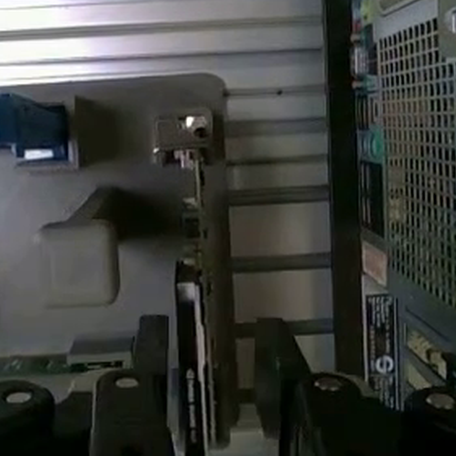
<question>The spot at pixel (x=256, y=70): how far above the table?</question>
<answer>0.0 cm</answer>
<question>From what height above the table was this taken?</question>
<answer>37.1 cm</answer>
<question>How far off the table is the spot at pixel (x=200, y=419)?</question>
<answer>8.0 cm</answer>
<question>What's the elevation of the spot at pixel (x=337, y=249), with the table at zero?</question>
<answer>1.7 cm</answer>
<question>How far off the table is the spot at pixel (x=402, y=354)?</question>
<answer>2.4 cm</answer>
